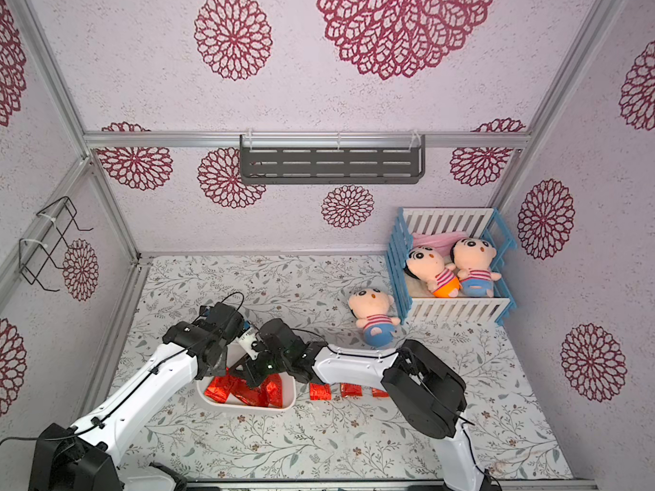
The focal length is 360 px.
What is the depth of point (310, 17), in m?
0.76
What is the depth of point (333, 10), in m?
0.75
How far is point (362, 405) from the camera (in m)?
0.90
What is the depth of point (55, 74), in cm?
81.7
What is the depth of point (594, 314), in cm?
79.1
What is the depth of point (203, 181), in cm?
107.0
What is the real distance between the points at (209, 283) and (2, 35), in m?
0.73
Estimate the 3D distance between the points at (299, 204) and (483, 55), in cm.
59.1
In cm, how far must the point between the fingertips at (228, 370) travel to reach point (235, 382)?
3.4
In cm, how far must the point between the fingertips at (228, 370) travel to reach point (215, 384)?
4.8
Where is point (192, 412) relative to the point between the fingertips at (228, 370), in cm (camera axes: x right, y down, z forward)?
-9.2, 10.7, 1.3
